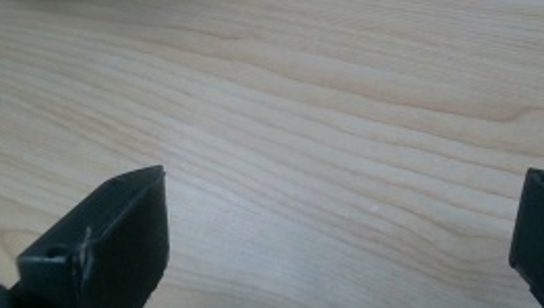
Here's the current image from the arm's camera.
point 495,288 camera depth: 0.123 m
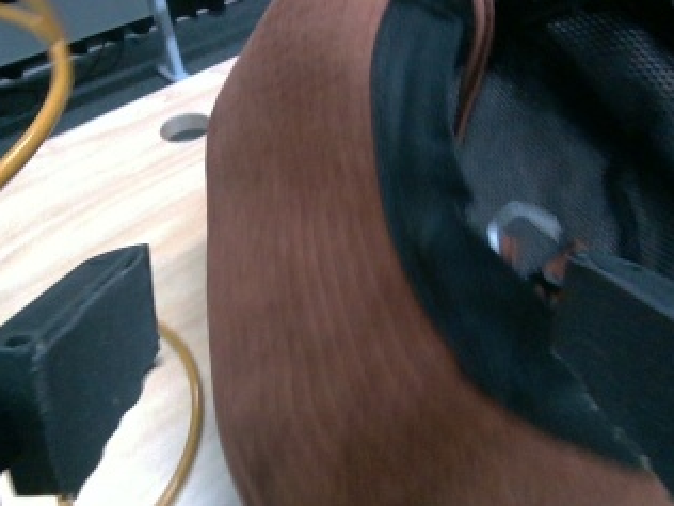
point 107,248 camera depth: 0.331 m
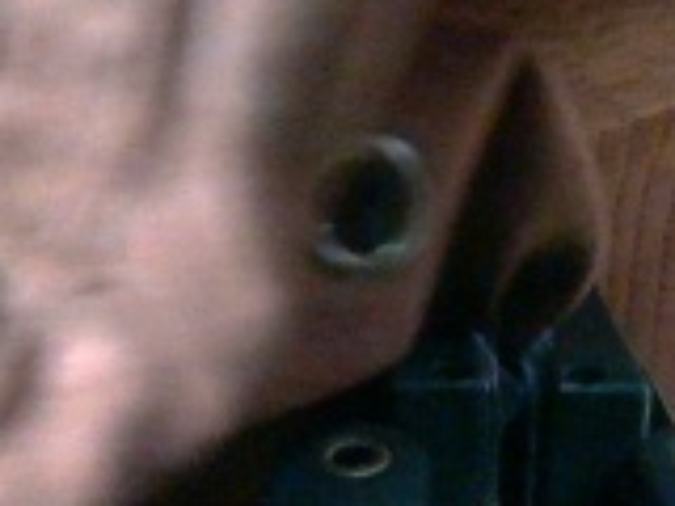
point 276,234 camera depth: 0.074 m
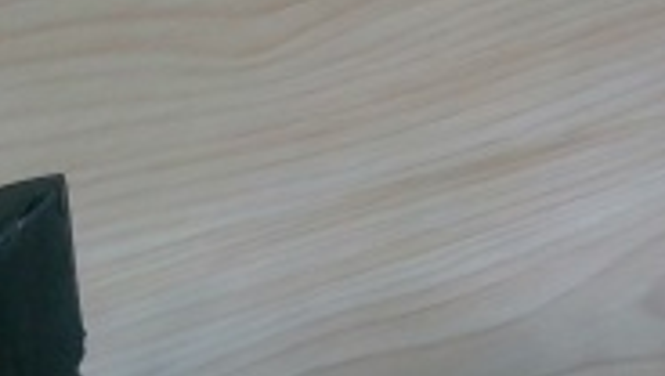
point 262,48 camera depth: 0.194 m
